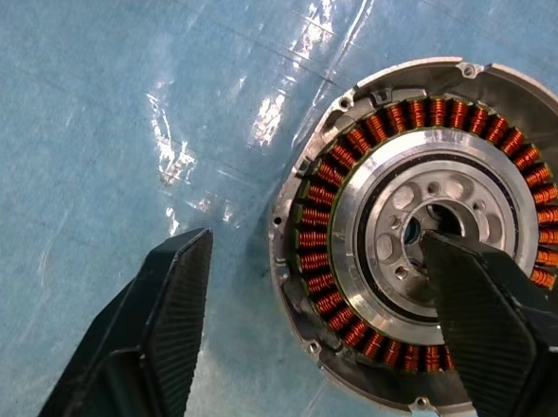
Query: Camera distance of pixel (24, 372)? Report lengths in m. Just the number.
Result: 0.117
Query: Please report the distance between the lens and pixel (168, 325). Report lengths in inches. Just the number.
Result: 2.6
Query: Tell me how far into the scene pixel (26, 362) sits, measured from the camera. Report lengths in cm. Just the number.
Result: 11.7
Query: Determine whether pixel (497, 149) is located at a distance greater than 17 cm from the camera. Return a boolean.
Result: False
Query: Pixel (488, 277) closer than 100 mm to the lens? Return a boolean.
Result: True
